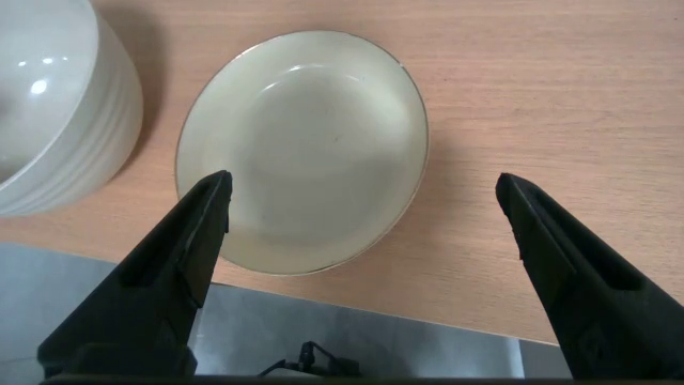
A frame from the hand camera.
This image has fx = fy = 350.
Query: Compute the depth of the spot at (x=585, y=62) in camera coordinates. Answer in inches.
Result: approximately 9.0 in
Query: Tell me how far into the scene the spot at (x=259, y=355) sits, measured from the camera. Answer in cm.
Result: approximately 97.2 cm
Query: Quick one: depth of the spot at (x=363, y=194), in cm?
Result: approximately 21.8 cm
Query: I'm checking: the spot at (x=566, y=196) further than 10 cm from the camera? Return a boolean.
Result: true
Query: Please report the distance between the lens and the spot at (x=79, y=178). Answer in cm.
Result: approximately 19.7 cm
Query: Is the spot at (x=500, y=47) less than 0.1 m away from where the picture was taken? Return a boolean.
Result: false
